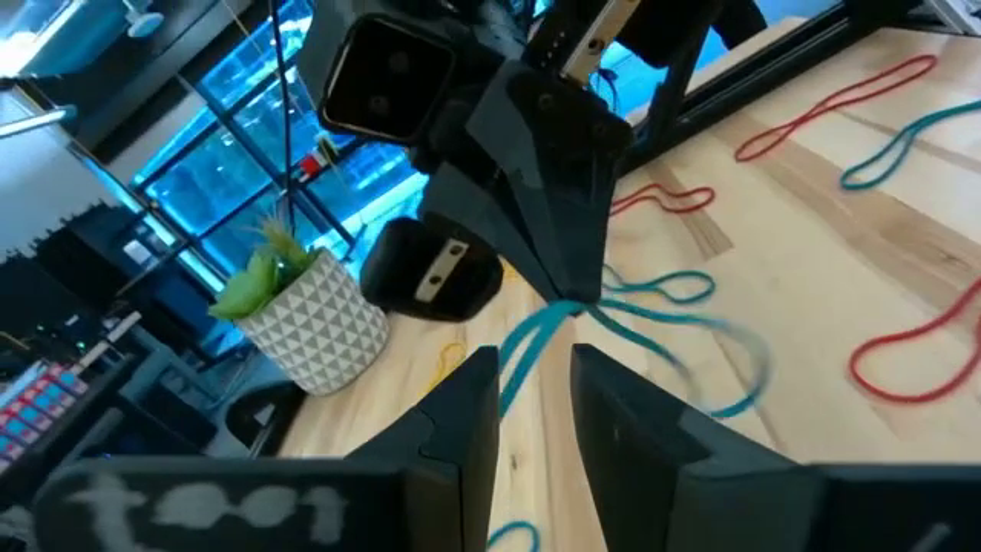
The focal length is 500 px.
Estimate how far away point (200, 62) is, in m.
3.587
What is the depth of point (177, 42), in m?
3.494
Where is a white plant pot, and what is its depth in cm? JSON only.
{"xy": [318, 330], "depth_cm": 53.6}
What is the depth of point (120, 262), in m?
3.627
